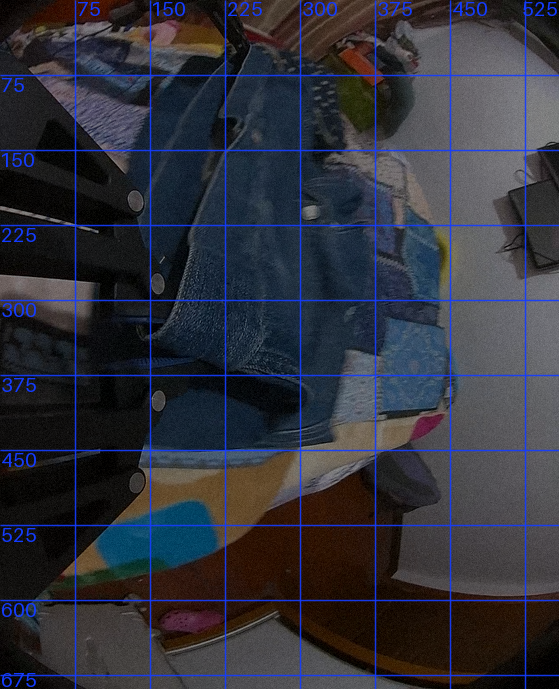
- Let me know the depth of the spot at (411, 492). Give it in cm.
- 95.6cm.
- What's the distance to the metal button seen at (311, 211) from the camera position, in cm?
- 26.6cm.
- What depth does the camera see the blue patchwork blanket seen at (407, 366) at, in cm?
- 50.9cm.
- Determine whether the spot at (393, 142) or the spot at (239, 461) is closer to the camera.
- The spot at (239, 461).
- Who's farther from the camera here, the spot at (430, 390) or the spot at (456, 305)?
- The spot at (456, 305).
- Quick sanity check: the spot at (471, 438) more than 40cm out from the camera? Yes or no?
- Yes.
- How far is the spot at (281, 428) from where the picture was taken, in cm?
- 19.1cm.
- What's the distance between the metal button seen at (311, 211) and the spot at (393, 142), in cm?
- 155.1cm.
